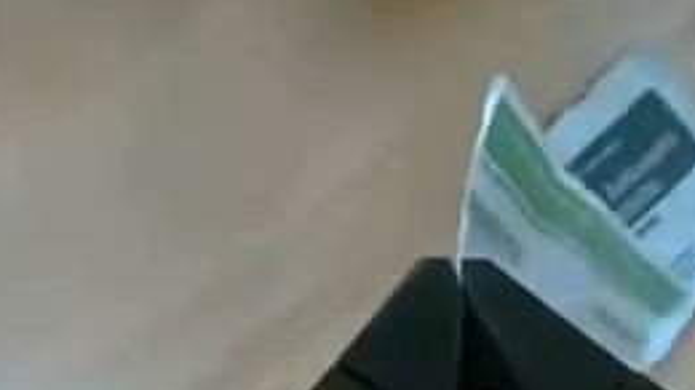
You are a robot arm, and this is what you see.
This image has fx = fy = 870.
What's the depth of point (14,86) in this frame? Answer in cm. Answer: Depth: 19.1 cm.
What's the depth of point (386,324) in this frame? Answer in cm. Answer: Depth: 8.6 cm.
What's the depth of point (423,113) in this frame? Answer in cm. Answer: Depth: 19.5 cm.
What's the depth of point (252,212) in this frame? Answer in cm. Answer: Depth: 19.4 cm.
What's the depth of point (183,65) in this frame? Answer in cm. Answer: Depth: 19.3 cm.
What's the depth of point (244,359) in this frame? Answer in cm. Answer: Depth: 19.6 cm.
